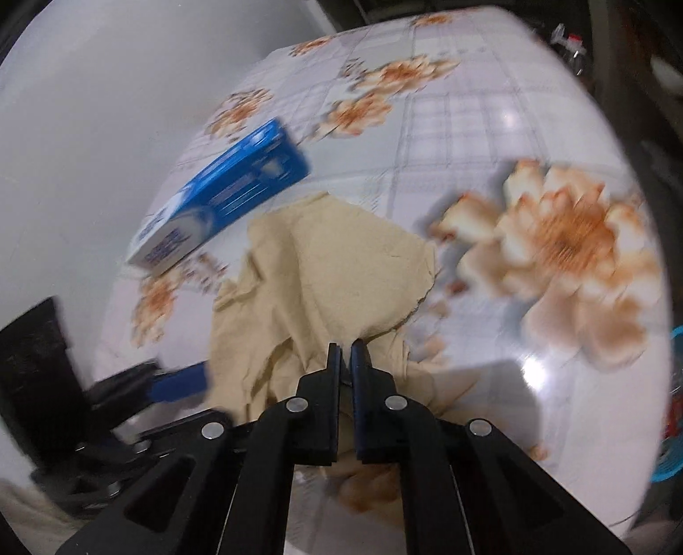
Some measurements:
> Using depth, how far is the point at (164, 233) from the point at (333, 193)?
~15.5 cm.
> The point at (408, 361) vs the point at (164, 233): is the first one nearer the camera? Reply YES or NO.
YES.
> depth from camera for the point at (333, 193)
~18.4 cm.
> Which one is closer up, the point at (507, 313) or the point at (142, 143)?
The point at (507, 313).
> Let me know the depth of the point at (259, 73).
~44.2 cm.
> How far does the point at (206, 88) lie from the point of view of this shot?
~42.9 cm.
